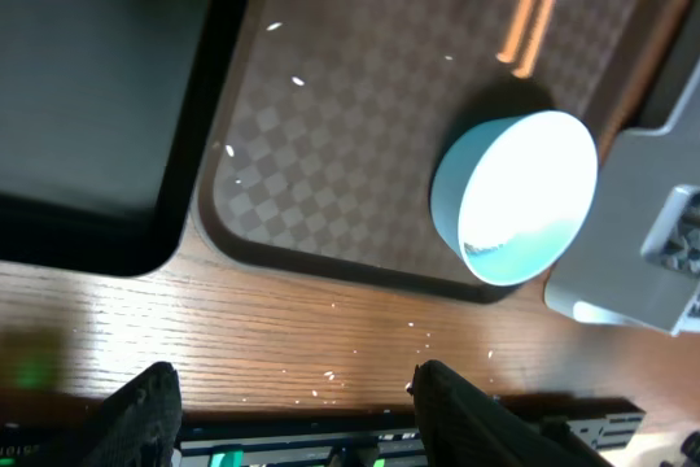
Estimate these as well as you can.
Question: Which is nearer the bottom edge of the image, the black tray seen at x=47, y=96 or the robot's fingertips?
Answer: the robot's fingertips

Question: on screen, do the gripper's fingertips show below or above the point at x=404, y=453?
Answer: above

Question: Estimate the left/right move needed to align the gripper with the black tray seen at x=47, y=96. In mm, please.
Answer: left 118

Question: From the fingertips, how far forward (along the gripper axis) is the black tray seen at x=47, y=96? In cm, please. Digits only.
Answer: 13.8

